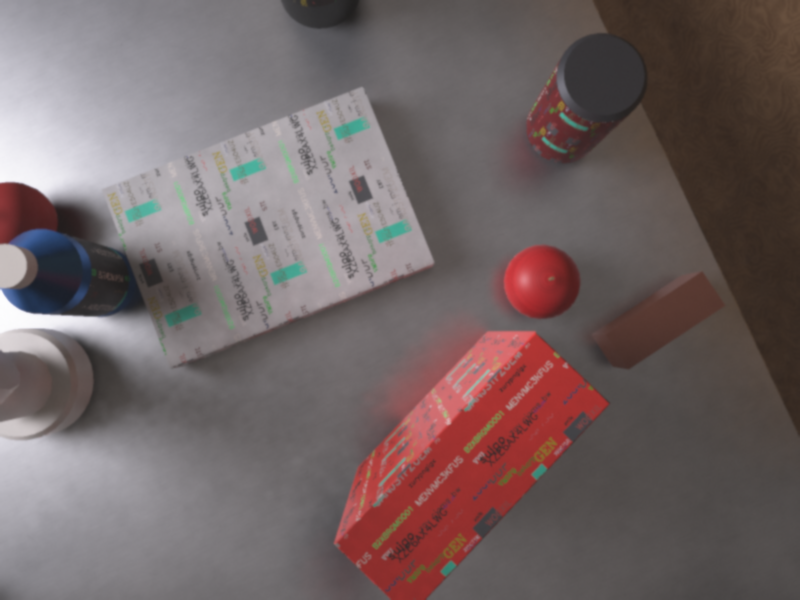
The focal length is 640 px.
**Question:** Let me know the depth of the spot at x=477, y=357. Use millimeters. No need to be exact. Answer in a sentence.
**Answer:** The spot at x=477, y=357 sits about 488 mm away.

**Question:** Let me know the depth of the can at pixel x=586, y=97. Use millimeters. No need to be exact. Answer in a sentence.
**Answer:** The can at pixel x=586, y=97 sits about 459 mm away.

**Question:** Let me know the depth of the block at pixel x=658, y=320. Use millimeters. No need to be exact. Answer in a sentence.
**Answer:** The block at pixel x=658, y=320 sits about 533 mm away.

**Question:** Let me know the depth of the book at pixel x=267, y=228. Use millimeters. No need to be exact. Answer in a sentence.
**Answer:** The book at pixel x=267, y=228 sits about 548 mm away.

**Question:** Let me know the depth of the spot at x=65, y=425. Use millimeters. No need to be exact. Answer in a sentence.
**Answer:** The spot at x=65, y=425 sits about 554 mm away.

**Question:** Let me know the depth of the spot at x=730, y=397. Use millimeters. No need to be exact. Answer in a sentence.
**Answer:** The spot at x=730, y=397 sits about 570 mm away.

